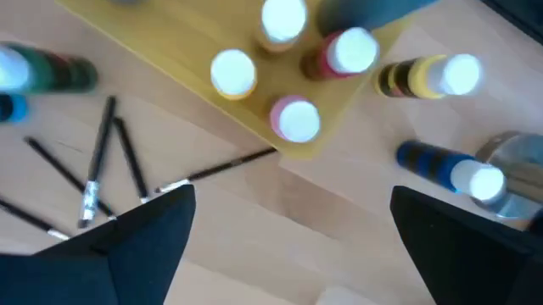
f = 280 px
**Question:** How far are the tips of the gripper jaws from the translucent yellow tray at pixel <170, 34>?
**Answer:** Roughly 21.7 cm

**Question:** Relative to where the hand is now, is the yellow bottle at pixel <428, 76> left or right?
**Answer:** Right

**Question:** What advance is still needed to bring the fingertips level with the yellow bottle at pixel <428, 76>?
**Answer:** Roughly 11.2 cm

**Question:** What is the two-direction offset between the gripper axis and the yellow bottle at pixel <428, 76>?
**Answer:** Right 10.5 cm / up 3.6 cm

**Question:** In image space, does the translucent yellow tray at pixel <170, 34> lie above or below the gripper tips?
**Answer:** Above

